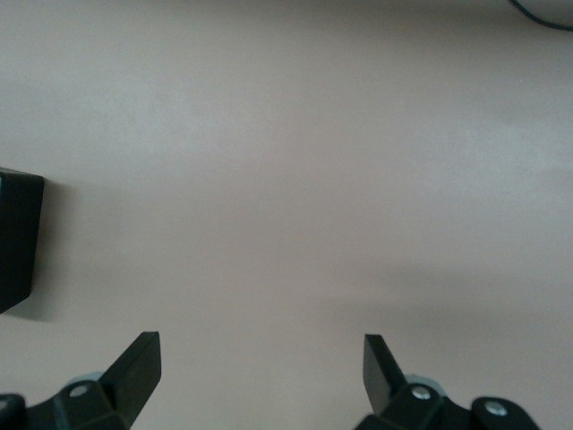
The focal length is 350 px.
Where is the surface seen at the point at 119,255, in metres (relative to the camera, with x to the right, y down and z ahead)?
(-0.298, 0.069, 0.606)

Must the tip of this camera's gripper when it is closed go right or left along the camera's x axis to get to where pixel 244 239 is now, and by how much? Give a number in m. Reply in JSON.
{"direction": "left", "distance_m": 0.065}

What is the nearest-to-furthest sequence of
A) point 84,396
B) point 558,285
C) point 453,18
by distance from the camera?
1. point 84,396
2. point 453,18
3. point 558,285

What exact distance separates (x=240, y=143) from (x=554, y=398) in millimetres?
722

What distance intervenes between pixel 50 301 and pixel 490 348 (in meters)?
0.79

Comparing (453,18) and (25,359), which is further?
(25,359)

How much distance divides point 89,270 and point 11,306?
0.13 metres

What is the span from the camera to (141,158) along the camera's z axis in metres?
0.59

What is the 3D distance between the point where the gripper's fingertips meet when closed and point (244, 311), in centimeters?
46.7

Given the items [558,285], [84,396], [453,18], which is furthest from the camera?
[558,285]

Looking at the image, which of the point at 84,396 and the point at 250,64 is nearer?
the point at 84,396

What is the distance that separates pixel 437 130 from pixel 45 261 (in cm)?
71.8

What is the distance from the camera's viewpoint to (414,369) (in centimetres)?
62.0

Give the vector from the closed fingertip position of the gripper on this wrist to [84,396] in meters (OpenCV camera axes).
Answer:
(-0.051, -0.005, -0.060)

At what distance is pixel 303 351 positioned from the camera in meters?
0.62

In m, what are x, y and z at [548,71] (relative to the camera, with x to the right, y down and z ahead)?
(0.428, -0.239, 0.566)

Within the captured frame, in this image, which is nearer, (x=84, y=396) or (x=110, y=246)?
(x=84, y=396)

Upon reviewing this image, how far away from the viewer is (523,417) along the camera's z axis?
93 millimetres

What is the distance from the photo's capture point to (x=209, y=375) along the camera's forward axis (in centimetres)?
62.7

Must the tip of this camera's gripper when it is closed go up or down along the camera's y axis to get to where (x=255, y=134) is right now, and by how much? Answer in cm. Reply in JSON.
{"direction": "up", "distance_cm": 19.7}

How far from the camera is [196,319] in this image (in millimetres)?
616

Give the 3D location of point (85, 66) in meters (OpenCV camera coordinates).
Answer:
(-0.340, -0.250, 0.574)

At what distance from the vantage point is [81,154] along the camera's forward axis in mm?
589

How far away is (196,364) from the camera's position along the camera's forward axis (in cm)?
62.5

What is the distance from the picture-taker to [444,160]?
1.911ft

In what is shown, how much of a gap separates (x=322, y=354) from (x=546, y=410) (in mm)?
421

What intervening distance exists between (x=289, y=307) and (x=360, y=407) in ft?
0.75
